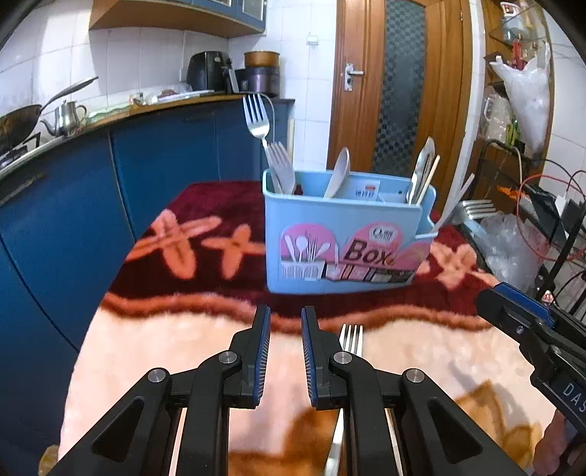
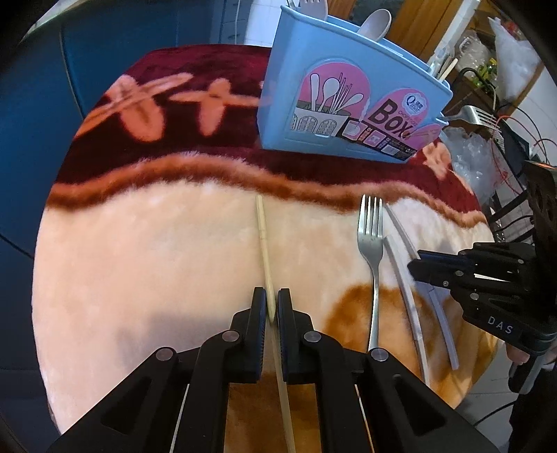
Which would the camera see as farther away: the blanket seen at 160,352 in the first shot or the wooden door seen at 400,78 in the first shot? wooden door
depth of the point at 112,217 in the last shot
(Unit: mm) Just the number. 118
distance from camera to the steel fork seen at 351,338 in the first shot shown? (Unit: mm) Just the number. 200
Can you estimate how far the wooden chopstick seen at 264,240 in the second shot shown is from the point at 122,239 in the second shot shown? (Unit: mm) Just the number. 94
